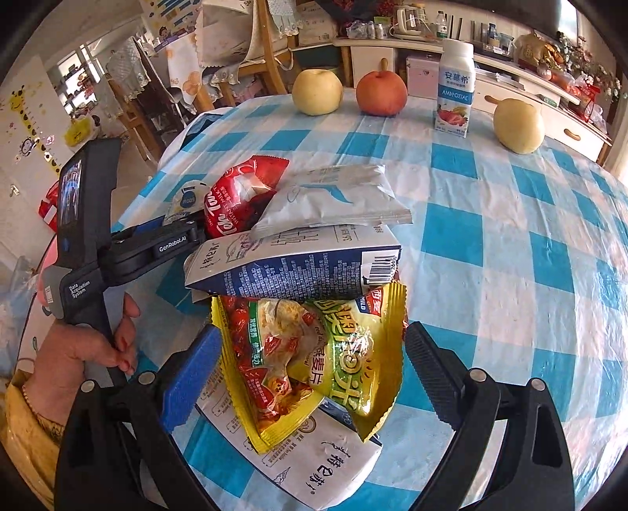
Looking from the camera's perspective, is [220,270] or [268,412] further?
[220,270]

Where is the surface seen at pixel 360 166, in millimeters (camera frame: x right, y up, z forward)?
(38, 80, 194)

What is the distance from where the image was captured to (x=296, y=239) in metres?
0.136

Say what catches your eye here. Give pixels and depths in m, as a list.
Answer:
- yellow packet [314,361]: 0.104 m

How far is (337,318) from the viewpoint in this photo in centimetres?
11.2

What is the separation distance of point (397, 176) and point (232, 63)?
1.519 metres

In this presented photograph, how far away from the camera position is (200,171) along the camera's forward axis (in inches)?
12.24

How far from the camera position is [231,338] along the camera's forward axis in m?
0.116

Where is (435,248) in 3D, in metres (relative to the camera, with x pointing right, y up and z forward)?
(0.096, 0.009, 0.177)

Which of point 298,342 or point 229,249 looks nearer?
point 298,342

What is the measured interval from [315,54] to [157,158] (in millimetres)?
1470

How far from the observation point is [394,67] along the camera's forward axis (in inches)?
37.74

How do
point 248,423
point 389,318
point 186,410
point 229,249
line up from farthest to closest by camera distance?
point 229,249 → point 389,318 → point 248,423 → point 186,410

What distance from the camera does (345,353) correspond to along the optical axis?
0.105 m

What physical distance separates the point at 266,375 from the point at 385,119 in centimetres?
34.6

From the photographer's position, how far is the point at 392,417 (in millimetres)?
121

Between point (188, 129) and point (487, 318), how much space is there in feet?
1.803

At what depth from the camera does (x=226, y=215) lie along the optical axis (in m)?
0.187
